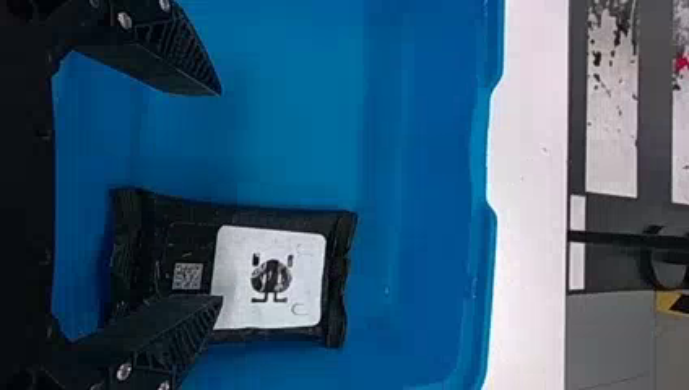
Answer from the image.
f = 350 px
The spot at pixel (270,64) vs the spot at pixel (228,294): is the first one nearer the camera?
no
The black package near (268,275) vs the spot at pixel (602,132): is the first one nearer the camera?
yes
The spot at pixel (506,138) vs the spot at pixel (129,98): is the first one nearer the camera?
no
